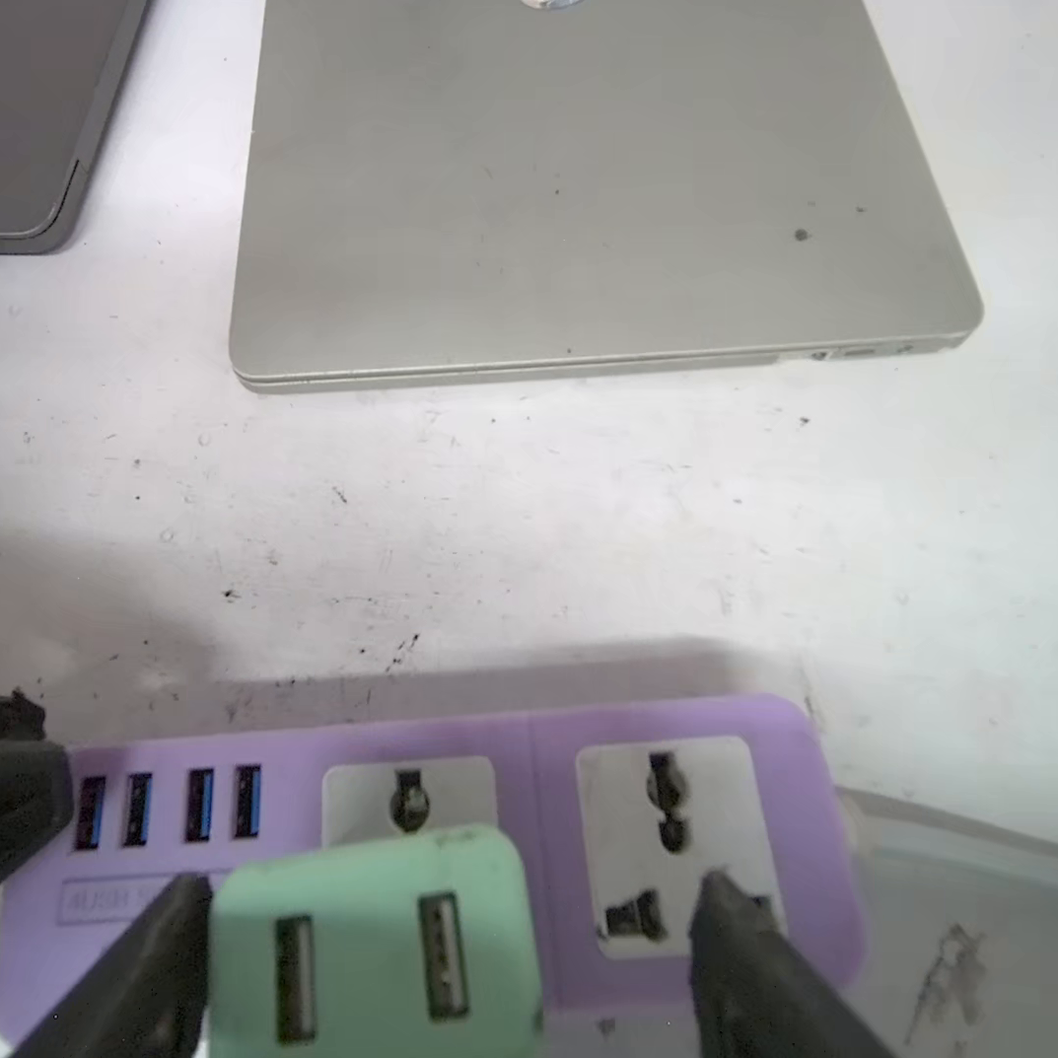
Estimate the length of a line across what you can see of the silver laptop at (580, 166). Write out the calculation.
Actual size ≈ 21.3 cm
Edges: (248, 166), (927, 166)
Apparent size = 927 - 248 = 679 px
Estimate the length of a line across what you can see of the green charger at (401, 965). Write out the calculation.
Actual size ≈ 3.8 cm
Edges: (209, 994), (535, 945)
Apparent size = √((535 - 209)² + (994 - 945)²) = 330 px
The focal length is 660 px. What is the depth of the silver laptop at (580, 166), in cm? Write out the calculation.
Depth = focal length · actual size / apparent size = 660 · 21.3 / 679 = 20.7 cm
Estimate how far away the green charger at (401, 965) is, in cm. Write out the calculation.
Depth = focal length · actual size / apparent size = 660 · 3.8 / 330 = 7.6 cm
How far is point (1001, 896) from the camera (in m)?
0.144
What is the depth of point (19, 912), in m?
0.124
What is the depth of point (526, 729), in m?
0.133
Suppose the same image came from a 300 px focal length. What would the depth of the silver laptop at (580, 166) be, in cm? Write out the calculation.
Depth = focal length · actual size / apparent size = 300 · 21.3 / 679 = 9.4 cm
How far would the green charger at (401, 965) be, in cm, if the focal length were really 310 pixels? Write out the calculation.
Depth = focal length · actual size / apparent size = 310 · 3.8 / 330 = 3.6 cm
